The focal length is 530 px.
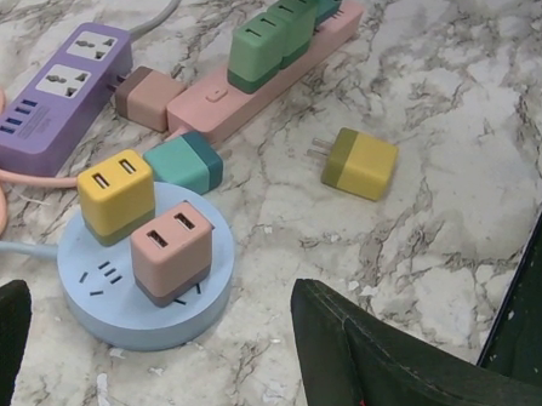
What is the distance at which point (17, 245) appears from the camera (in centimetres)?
31.1

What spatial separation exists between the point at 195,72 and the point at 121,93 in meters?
0.089

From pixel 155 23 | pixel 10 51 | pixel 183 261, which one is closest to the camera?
pixel 183 261

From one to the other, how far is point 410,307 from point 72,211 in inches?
9.28

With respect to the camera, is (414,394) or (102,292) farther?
(102,292)

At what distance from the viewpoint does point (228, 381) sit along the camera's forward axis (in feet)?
0.981

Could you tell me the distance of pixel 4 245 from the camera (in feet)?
1.011

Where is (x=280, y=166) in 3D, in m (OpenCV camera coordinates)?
(0.006, -0.028, 0.410)

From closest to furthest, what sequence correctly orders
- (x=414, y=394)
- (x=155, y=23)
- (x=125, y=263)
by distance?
(x=414, y=394) → (x=125, y=263) → (x=155, y=23)

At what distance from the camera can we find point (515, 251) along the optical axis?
39.0cm

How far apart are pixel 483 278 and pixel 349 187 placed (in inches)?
4.17

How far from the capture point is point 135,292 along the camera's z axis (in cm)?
29.3

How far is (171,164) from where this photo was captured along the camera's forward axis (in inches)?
14.28

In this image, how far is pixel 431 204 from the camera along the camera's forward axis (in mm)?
407

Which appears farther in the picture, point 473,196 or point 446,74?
point 446,74

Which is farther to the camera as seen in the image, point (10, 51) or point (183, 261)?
point (10, 51)

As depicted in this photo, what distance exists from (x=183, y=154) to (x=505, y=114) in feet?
0.932

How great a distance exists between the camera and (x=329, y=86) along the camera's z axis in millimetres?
479

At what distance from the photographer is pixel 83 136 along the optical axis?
1.317 ft

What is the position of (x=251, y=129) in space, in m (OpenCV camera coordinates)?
(-0.017, -0.060, 0.431)

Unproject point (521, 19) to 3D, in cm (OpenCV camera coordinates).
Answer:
(25.0, -18.5, 58.4)

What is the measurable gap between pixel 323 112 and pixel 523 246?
0.180 meters

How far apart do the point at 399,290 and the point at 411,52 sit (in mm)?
264
